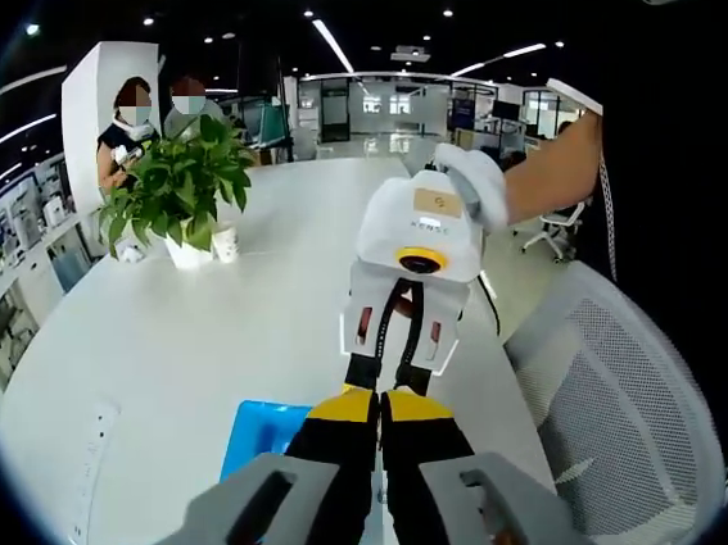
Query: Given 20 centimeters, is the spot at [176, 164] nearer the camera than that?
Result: nope
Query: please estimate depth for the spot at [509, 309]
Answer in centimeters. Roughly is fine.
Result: roughly 150 centimeters
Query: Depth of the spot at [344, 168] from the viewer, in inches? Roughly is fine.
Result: roughly 52 inches
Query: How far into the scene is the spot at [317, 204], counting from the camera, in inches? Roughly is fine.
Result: roughly 34 inches
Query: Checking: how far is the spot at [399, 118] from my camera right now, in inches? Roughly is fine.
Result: roughly 201 inches
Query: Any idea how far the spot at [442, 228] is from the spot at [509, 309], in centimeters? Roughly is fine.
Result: roughly 165 centimeters
